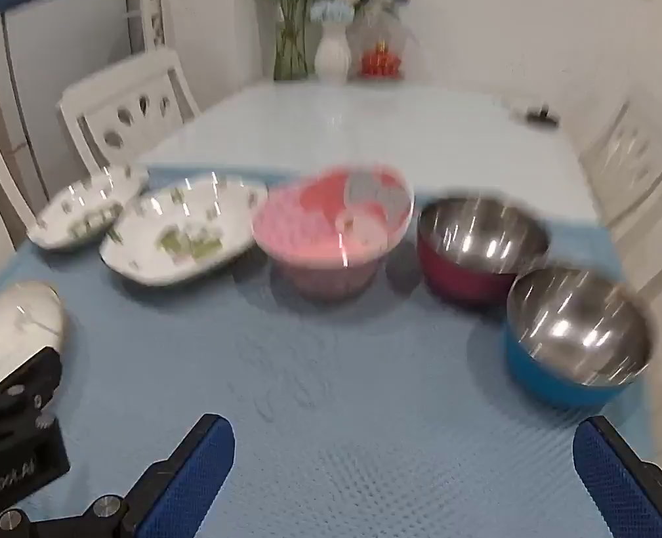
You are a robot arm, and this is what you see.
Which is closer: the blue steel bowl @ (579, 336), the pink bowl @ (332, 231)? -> The blue steel bowl.
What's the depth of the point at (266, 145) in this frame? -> 68.1 cm.
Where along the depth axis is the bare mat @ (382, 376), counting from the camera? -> 29.3 cm.
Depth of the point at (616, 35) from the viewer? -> 68.5 cm.
